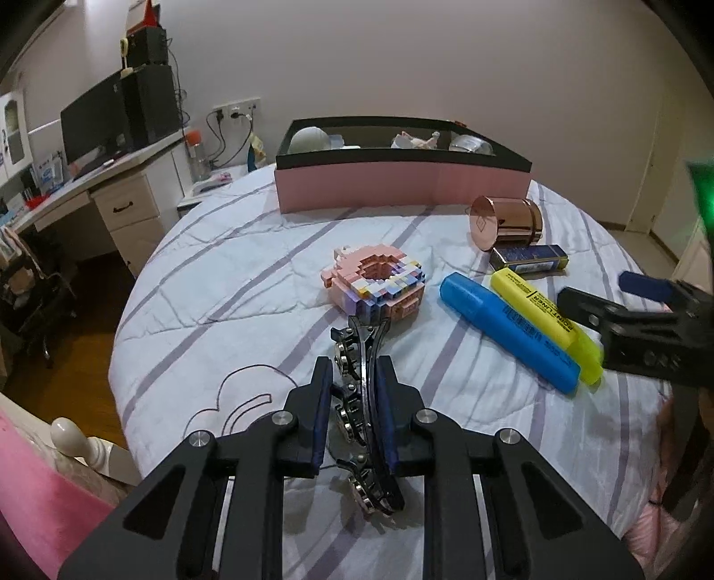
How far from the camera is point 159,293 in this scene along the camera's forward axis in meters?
0.169

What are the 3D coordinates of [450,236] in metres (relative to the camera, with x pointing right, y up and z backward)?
(0.083, 0.048, -0.216)

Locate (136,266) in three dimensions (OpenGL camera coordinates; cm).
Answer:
(-94.4, 12.1, -94.0)

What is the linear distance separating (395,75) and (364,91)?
0.588 feet

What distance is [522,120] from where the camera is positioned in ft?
3.835

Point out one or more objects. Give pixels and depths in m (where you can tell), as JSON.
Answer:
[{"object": "dark metal hair clip", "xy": [364, 357], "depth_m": 0.117}, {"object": "desk", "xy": [80, 192]}, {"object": "pink block model", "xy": [374, 282], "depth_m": 0.143}]

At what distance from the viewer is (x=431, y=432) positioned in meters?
0.067

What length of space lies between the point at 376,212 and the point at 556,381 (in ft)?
0.661

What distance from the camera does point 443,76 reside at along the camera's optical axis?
1009 mm

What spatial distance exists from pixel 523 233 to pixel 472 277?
0.066m

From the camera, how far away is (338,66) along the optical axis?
955 millimetres

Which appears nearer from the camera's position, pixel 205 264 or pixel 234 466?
pixel 234 466

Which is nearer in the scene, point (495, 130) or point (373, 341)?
point (373, 341)

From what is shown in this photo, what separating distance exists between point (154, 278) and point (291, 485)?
189 millimetres

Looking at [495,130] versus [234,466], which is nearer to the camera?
[234,466]

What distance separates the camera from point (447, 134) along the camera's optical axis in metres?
0.406

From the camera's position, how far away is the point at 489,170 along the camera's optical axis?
9.44 inches

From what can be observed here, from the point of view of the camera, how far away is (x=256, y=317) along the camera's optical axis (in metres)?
0.154
